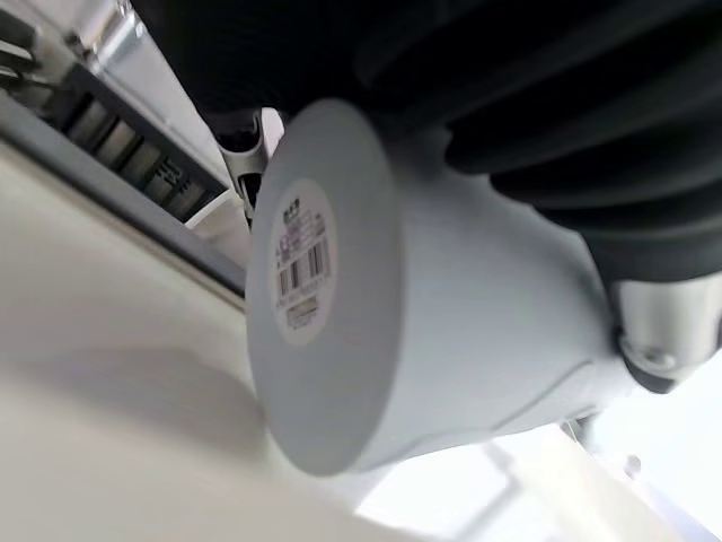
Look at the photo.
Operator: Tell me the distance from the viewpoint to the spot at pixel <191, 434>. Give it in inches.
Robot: 3.1 in
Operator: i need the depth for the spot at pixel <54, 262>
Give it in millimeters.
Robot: 83 mm
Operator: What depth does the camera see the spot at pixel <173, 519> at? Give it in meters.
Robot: 0.082 m
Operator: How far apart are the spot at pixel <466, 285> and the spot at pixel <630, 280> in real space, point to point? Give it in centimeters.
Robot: 3.5 cm
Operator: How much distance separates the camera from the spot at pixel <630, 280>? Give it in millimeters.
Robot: 73 mm
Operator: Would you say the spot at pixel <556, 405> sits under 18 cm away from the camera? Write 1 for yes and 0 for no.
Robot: 1
